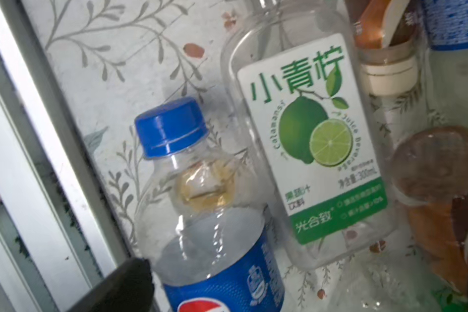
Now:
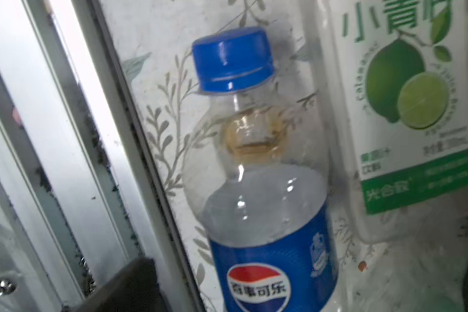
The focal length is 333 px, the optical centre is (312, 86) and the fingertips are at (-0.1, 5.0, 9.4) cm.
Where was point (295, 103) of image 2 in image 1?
[236, 154]
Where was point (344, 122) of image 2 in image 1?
[266, 168]
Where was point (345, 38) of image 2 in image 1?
[256, 101]
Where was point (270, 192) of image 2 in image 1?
[213, 233]
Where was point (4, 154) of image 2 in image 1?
out of view
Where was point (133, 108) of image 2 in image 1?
[98, 174]
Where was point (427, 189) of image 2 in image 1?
[348, 216]
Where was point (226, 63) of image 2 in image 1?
[163, 132]
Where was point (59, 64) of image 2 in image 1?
[31, 145]
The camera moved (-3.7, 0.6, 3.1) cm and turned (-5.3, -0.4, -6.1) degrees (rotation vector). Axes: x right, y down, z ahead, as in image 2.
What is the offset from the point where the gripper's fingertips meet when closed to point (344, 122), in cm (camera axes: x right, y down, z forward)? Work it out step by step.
Match in image 1: (266, 168)
Lens distortion: small
Without the rotation = (266, 168) rotated by (5.3, 0.4, 6.1) degrees = (262, 131)
Shift in x = 262 - 344 = -82 px
Pixels from centre = 262 - 312 = -50 px
Depth = (focal length · move right - pixels from centre · move ahead) / shift = (333 · (-3.7) - (-50) · 3.1) / (-82) = (-1232.1 - (-155)) / (-82) = -1077.1 / (-82) = 13.1 cm
Right of the camera = (x - centre x) · depth / focal length = (344 - 312) · 13.1 / 333 = 1.3 cm
Down from the camera = (y - centre y) · depth / focal length = (122 - 86) · 13.1 / 333 = 1.4 cm
From the fingertips = (right, down, depth) - fingertips = (1.3, 1.4, 13.1) - (-0.1, 5.0, 9.4) = (1.4, -3.6, 3.7) cm
If I closed now, would that point be between the fingertips? no
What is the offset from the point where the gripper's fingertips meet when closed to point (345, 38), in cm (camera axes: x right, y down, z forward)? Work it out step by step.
Match in image 1: (256, 101)
Lens distortion: small
Without the rotation = (256, 101) rotated by (5.3, 0.4, 6.1) degrees = (259, 64)
Shift in x = 259 - 345 = -86 px
Pixels from centre = 259 - 312 = -53 px
Depth = (focal length · move right - pixels from centre · move ahead) / shift = (333 · (-3.7) - (-53) · 3.1) / (-86) = (-1232.1 - (-164.3)) / (-86) = -1067.8 / (-86) = 12.4 cm
Right of the camera = (x - centre x) · depth / focal length = (345 - 312) · 12.4 / 333 = 1.2 cm
Down from the camera = (y - centre y) · depth / focal length = (38 - 86) · 12.4 / 333 = -1.8 cm
From the fingertips = (right, down, depth) - fingertips = (1.2, -1.8, 12.4) - (-0.1, 5.0, 9.4) = (1.3, -6.8, 3.0) cm
If I closed now, would that point be between the fingertips? no
